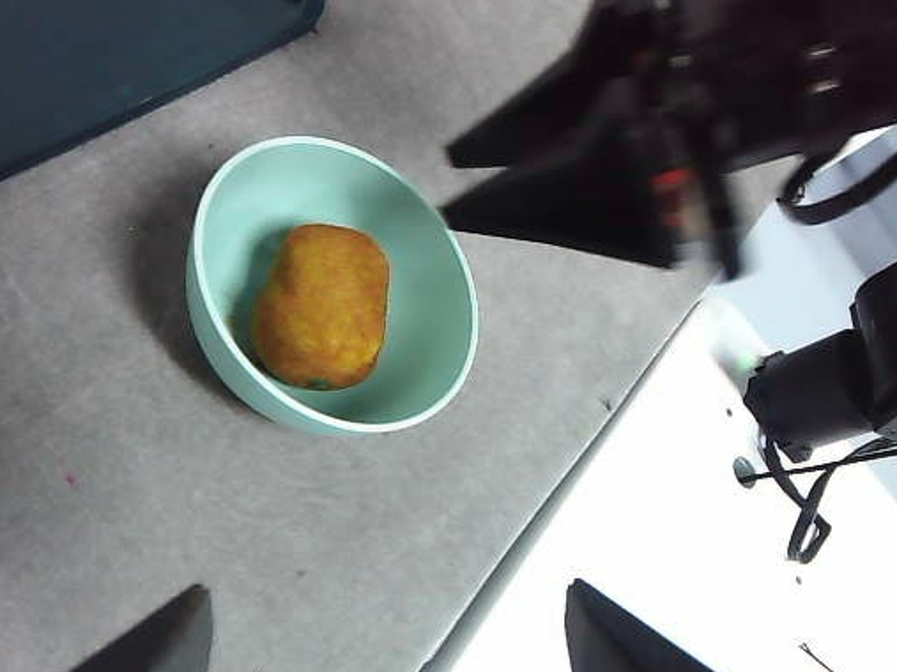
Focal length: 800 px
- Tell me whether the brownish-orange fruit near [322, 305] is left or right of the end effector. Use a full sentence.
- Relative to the gripper, the brownish-orange fruit near [322, 305] is on the left.
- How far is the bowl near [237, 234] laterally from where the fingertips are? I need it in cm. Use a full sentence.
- The lateral move that lines the hand up with the bowl near [237, 234] is 6.4 cm left.
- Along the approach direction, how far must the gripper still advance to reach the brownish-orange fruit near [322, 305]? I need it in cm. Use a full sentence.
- In the pointing direction, the distance still to close between the jaws and the brownish-orange fruit near [322, 305] is 19.7 cm.
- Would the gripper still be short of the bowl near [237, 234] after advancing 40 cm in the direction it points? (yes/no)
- No
